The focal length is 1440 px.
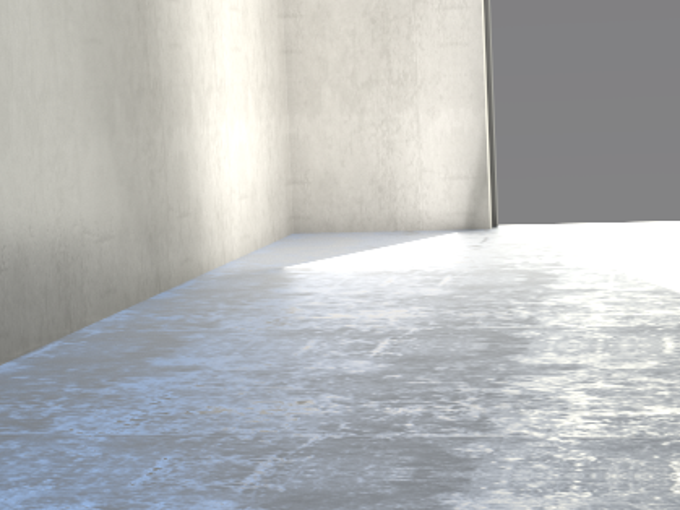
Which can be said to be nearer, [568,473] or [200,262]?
[568,473]

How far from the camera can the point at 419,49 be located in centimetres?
843

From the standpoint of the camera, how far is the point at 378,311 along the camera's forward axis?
18.4ft

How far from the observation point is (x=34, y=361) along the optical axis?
192 inches

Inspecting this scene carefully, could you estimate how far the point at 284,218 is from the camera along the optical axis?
8546mm

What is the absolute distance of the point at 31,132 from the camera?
16.7 ft

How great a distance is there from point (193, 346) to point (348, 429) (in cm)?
141

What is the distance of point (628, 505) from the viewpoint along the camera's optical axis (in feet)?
9.65

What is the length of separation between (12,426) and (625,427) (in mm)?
1626

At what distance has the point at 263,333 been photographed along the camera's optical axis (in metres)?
5.20

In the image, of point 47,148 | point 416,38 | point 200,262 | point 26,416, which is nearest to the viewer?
point 26,416

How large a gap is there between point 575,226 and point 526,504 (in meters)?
5.55

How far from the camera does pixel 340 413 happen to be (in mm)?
3889

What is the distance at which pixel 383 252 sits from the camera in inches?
297

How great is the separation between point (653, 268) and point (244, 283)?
6.07 ft

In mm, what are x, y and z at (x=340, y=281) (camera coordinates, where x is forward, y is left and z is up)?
(6491, -1, -119)

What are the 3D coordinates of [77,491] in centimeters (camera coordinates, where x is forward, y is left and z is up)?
(325, 59, -52)

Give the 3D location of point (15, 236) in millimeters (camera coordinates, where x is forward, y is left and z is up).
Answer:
(4943, 1109, 65)

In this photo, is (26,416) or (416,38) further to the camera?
(416,38)

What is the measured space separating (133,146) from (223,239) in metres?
1.33

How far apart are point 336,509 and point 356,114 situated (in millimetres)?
5710

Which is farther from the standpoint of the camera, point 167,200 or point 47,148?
point 167,200

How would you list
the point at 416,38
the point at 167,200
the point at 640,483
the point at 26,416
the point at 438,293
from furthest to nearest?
1. the point at 416,38
2. the point at 167,200
3. the point at 438,293
4. the point at 26,416
5. the point at 640,483
